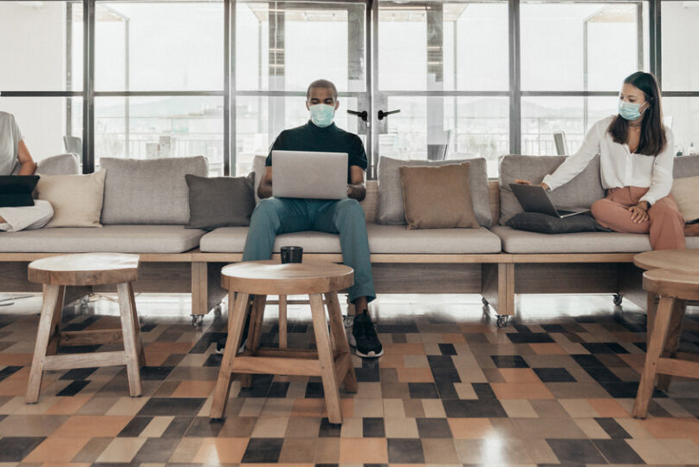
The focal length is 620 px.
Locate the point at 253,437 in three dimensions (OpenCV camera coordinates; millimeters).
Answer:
(-291, 612, 1897)

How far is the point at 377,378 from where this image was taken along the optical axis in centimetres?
249

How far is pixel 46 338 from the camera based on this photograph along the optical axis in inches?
86.9

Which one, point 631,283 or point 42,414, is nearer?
point 42,414

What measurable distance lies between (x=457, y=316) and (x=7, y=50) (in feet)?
12.6

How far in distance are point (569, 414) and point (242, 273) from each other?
1173 millimetres

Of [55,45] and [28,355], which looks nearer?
[28,355]

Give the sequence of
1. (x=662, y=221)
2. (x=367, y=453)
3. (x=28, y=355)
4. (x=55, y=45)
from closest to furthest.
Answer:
1. (x=367, y=453)
2. (x=28, y=355)
3. (x=662, y=221)
4. (x=55, y=45)

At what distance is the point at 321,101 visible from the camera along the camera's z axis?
3402 millimetres

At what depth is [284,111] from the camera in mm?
4713

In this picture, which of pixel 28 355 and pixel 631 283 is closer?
pixel 28 355

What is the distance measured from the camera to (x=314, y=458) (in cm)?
176

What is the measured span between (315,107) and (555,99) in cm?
235

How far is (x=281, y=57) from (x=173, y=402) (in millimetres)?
3167

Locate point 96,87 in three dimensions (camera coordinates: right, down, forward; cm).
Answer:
(-191, -110, 458)

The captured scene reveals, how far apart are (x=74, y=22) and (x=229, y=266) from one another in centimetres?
332

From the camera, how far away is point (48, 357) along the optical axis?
87.5 inches

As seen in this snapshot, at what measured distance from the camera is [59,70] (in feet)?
15.0

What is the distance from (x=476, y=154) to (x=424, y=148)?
1.33 feet

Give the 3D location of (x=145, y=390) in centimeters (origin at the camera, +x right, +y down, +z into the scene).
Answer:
(-76, 58, 231)

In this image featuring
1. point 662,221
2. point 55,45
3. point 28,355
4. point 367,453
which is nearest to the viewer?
point 367,453

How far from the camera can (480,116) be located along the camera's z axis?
4.87 m

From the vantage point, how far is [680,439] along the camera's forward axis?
6.34 ft
